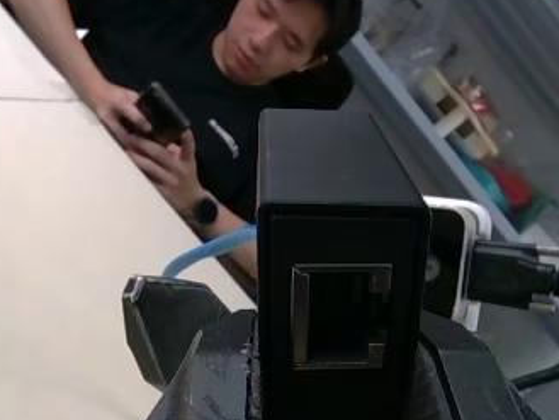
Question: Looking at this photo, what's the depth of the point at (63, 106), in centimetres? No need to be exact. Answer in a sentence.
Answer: The point at (63, 106) appears at a camera distance of 66 centimetres.

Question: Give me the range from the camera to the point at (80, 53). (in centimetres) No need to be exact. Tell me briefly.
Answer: The point at (80, 53) is at a depth of 102 centimetres.

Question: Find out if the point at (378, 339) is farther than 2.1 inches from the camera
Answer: Yes.

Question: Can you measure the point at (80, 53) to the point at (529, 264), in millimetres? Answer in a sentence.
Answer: The direct distance between the point at (80, 53) and the point at (529, 264) works out to 928 millimetres.

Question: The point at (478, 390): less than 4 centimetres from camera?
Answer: No.

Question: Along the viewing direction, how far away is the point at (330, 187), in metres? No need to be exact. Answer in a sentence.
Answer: The point at (330, 187) has a depth from the camera of 0.09 metres.

